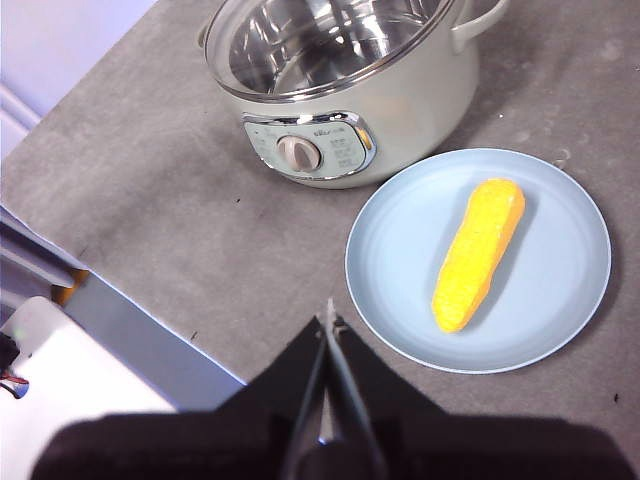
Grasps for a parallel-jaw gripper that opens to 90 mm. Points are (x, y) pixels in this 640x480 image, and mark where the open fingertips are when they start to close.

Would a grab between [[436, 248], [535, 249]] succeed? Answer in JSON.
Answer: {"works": true}

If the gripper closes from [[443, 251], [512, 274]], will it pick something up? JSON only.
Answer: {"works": true}

